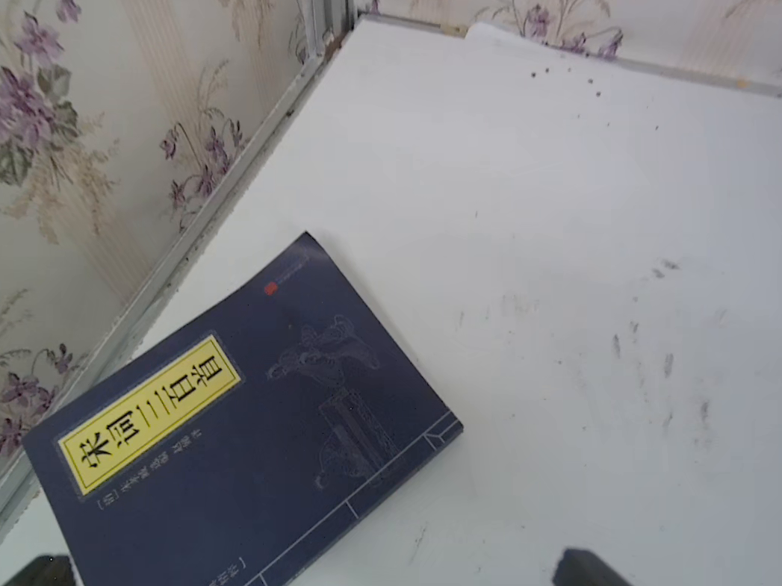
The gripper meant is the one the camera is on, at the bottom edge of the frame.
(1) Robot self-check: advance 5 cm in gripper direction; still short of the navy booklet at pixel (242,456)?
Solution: Yes
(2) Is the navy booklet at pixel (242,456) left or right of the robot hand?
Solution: Left, that's it.
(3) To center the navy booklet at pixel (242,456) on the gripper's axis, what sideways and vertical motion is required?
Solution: It's 3.7 cm to the left and 9.2 cm down in the gripper's frame.
